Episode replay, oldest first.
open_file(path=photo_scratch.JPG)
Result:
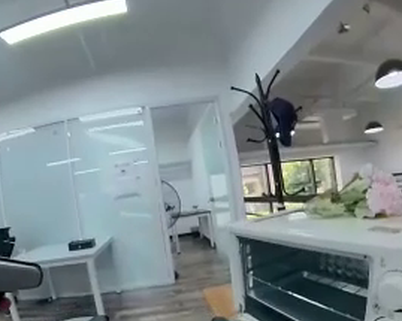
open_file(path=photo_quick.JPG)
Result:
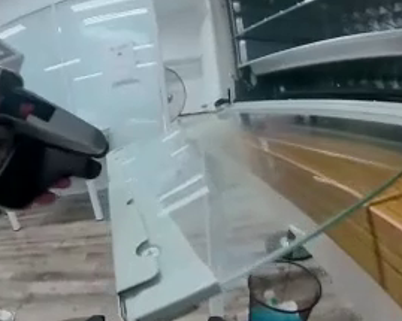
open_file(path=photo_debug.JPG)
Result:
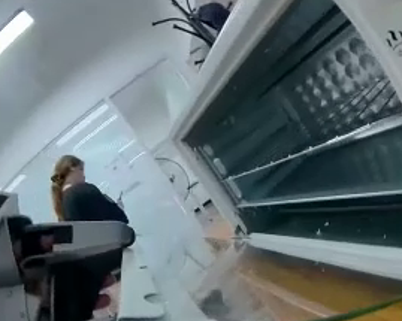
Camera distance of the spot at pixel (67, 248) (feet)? 0.5 feet
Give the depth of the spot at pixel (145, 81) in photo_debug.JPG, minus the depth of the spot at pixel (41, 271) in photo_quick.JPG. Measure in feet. 6.5 feet
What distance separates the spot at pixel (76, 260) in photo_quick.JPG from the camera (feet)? 4.0 feet
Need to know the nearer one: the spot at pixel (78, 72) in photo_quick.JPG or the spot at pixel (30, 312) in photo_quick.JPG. the spot at pixel (30, 312) in photo_quick.JPG
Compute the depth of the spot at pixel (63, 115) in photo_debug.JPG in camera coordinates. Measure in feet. 8.7 feet
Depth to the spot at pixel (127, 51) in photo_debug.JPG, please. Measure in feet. 9.3 feet
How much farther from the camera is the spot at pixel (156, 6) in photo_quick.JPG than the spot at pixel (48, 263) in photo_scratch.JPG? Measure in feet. 3.8 feet
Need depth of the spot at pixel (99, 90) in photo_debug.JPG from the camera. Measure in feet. 9.0 feet
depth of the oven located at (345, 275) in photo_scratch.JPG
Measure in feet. 1.6 feet
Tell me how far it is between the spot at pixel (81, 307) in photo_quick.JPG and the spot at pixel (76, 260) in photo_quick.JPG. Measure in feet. 1.5 feet
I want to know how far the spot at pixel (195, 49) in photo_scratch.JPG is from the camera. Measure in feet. 10.8 feet
